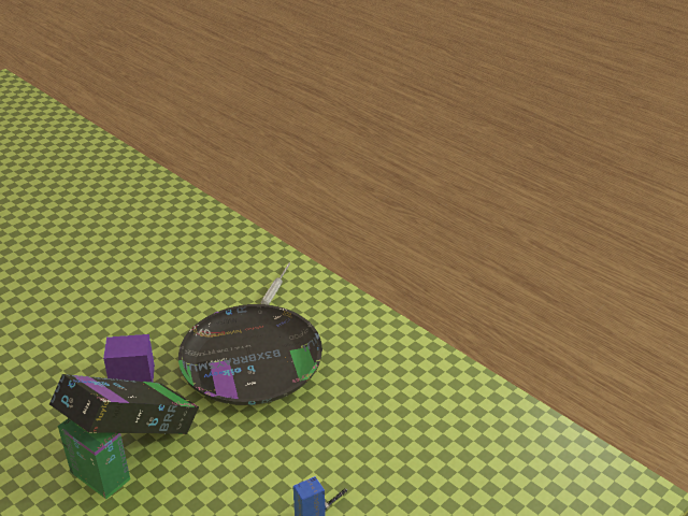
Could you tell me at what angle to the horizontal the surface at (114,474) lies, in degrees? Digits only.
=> 90
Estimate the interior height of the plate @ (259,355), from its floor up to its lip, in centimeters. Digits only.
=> 1.7
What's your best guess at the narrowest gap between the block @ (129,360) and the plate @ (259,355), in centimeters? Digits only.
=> 3.3
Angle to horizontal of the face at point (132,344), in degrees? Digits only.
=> 0
